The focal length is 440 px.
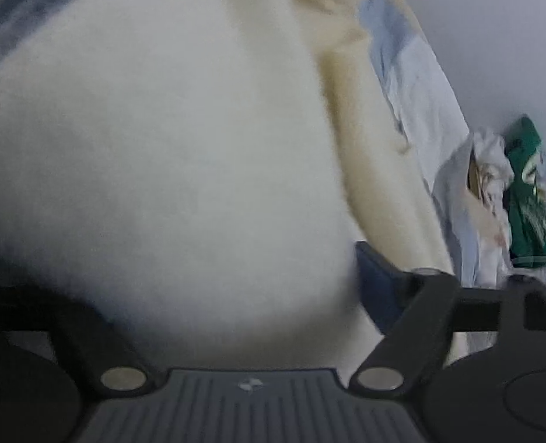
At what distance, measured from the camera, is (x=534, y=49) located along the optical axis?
1.085m

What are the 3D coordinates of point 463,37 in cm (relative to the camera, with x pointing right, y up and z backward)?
(58.3, 53.1, -113.8)

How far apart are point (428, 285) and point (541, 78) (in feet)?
4.612

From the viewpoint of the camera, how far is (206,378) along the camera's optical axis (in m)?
0.067

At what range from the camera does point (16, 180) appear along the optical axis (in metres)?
0.085

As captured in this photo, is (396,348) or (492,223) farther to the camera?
(492,223)

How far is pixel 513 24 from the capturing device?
105.3 centimetres

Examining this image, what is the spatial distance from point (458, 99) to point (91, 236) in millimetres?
1422

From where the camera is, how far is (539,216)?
3.960ft

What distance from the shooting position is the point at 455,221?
0.692m

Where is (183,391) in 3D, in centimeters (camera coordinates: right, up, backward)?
(-1.3, -2.7, -6.3)

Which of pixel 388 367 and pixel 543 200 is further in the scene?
pixel 543 200

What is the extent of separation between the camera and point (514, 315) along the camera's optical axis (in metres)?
0.082

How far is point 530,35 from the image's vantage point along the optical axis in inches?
41.81

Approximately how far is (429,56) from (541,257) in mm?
988

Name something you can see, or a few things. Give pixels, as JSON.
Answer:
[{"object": "fluffy cream sweater", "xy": [149, 132]}]

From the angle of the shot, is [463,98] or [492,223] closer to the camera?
[492,223]
